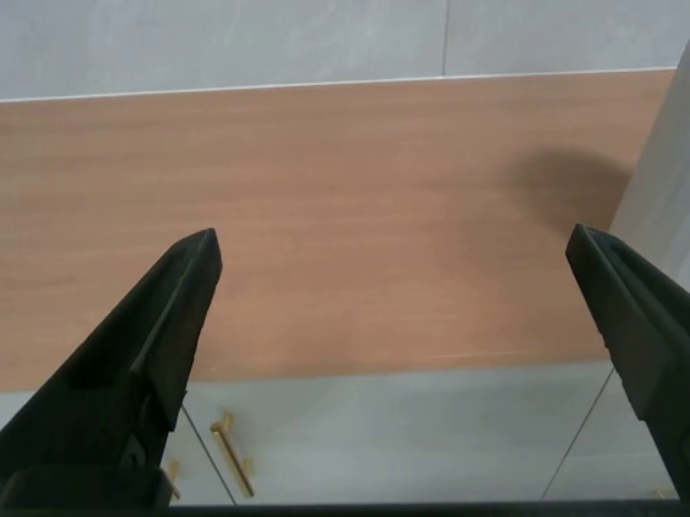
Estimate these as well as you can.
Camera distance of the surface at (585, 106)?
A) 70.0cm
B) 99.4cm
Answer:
A)
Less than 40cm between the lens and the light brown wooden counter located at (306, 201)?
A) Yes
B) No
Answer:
B)
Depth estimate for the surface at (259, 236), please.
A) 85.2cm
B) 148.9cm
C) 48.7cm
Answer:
C)
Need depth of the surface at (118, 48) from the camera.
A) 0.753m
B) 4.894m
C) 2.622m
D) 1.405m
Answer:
A)
